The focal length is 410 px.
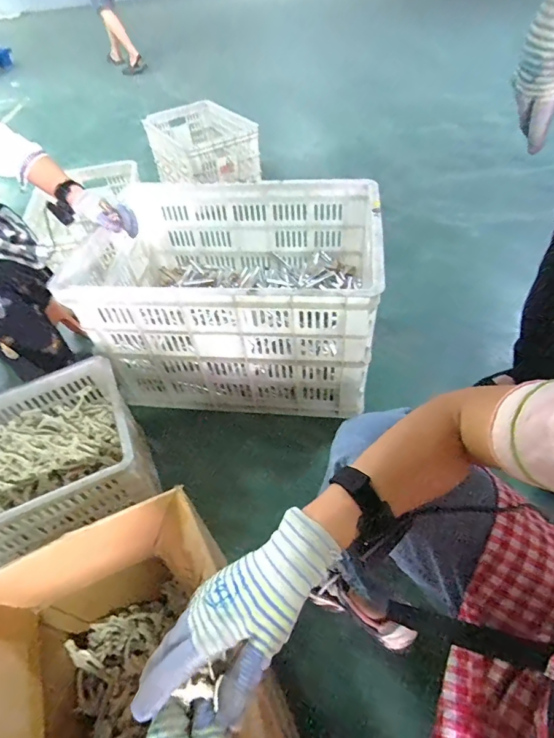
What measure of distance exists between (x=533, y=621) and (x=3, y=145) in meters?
1.285

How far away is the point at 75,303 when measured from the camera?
33.43 inches

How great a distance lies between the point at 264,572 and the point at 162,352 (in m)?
0.683

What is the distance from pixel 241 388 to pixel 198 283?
1.210ft

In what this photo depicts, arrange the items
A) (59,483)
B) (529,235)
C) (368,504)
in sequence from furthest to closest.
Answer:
(529,235)
(59,483)
(368,504)

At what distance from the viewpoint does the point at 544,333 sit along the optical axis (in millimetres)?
899

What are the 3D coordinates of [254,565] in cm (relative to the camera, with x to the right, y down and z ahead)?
(-1.9, 16.9, 35.0)

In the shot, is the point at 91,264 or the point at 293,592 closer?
the point at 293,592

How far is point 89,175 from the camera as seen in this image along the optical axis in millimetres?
1511

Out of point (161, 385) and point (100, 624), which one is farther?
point (161, 385)

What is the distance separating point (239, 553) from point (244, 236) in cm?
83.6

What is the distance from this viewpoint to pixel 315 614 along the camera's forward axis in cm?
73.8

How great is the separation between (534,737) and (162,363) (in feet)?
2.853

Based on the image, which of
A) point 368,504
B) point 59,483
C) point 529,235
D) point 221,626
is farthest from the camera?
point 529,235

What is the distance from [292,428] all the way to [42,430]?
22.19 inches

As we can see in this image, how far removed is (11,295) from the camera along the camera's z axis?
0.824m

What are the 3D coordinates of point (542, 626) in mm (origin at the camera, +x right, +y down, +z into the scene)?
(263, 255, 402)

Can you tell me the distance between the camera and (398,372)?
3.879 feet

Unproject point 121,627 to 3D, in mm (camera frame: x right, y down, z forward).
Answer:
(-263, 436, 686)

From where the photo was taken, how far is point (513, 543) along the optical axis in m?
0.416

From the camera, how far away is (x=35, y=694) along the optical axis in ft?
1.653

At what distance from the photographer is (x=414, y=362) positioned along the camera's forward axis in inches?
45.70

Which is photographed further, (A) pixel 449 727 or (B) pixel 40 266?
(B) pixel 40 266
